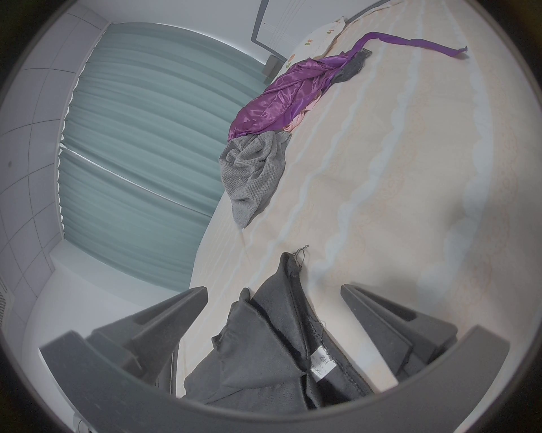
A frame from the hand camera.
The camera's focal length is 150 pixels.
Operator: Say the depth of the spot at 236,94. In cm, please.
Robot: 114.3 centimetres.
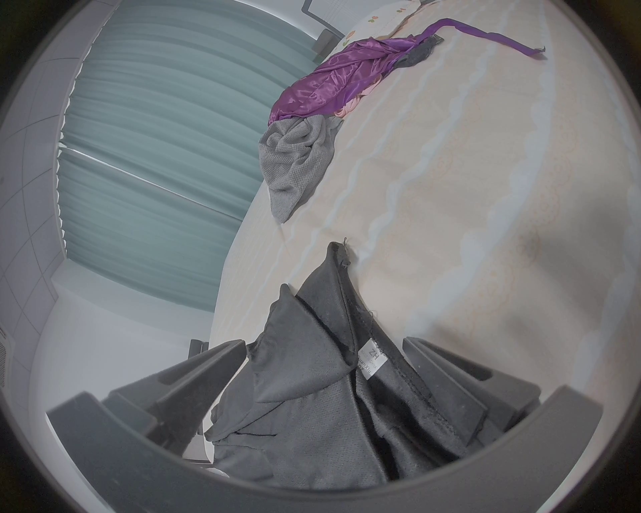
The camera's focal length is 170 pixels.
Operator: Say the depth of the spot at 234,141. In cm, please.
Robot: 114.9 centimetres.
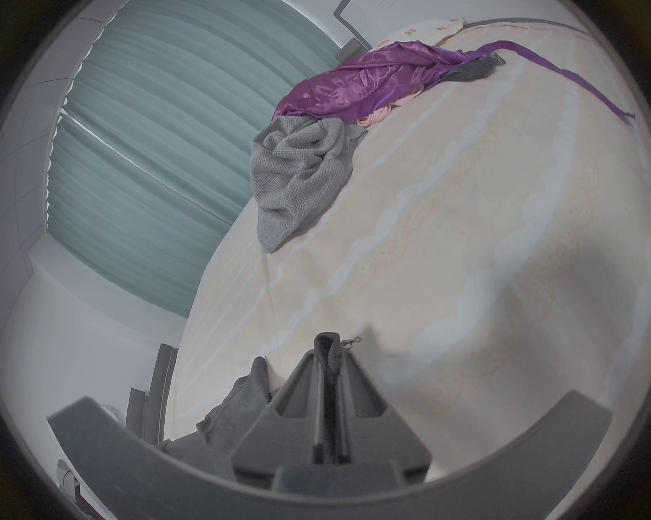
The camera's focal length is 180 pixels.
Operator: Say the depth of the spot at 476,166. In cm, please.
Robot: 8.6 centimetres.
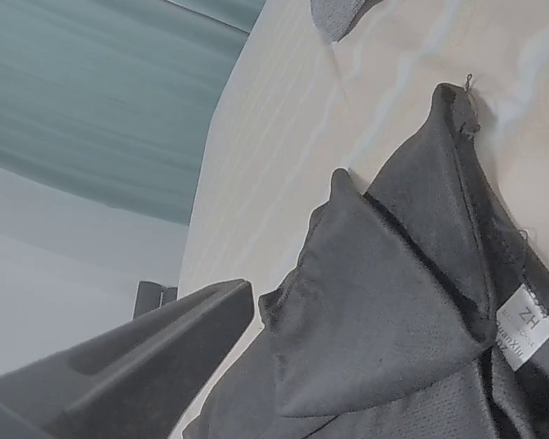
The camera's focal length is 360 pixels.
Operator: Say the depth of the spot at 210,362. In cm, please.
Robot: 9.3 centimetres.
